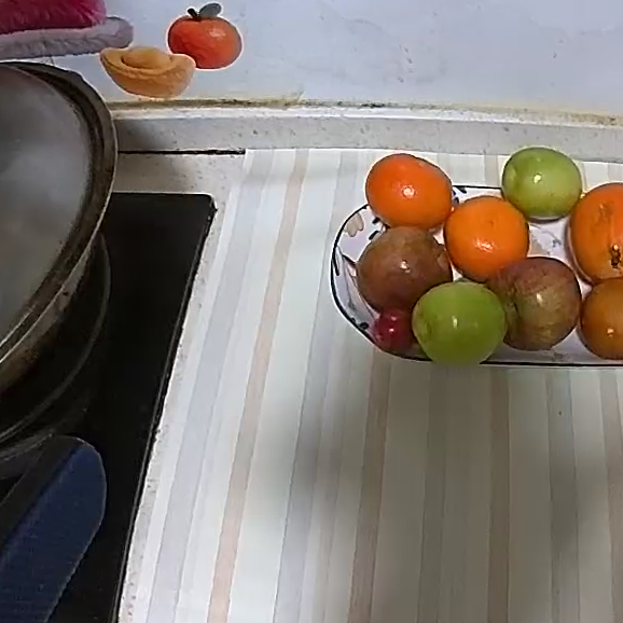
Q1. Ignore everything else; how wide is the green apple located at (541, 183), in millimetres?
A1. Somewhere near 61 mm.

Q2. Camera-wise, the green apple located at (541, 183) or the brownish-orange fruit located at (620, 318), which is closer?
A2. The brownish-orange fruit is closer to the camera.

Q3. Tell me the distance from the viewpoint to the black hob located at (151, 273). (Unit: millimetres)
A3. Looks like 502 mm.

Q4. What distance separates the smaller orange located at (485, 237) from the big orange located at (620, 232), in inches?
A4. Close to 3.7 in.

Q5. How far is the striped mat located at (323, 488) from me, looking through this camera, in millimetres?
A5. Depth: 400 mm.

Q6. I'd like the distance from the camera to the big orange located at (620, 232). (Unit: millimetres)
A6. I'd say 429 mm.

